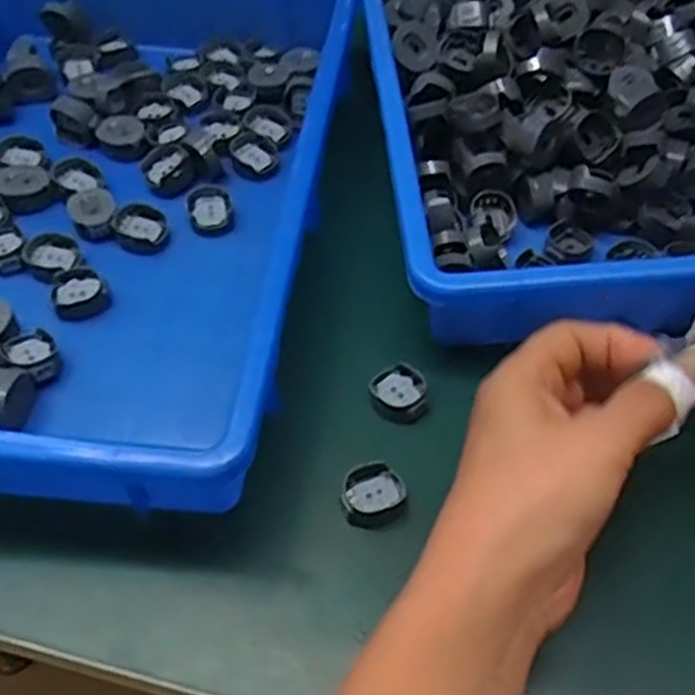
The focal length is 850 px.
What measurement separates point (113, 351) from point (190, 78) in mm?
214

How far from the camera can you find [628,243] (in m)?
0.47

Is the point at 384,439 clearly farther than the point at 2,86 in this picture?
No

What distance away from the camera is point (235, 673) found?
336mm

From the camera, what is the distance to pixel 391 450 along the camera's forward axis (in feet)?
1.31

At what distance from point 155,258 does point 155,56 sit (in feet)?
0.59

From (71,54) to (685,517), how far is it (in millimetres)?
476

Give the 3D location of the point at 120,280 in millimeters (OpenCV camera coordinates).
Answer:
(-120, -34, 467)

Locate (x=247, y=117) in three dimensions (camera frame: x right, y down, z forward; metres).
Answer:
(-0.060, -0.140, 0.541)

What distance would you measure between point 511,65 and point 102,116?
24.7cm

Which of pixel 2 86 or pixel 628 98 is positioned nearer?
pixel 628 98

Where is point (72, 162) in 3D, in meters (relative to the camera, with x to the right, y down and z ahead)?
(-0.158, -0.106, 0.517)

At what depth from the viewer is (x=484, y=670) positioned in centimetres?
26.1

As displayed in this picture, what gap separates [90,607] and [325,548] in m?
0.10

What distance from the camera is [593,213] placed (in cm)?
47.1

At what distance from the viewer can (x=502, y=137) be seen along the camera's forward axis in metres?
0.47

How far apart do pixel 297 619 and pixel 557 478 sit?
139mm

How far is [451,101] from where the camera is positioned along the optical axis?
475mm

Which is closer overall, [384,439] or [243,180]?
[384,439]

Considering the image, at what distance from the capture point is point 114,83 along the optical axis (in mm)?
543

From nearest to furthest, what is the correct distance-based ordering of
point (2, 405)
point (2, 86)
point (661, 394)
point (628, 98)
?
1. point (661, 394)
2. point (2, 405)
3. point (628, 98)
4. point (2, 86)

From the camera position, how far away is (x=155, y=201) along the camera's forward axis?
48.9 centimetres

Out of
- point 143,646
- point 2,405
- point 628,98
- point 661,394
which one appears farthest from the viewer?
point 628,98
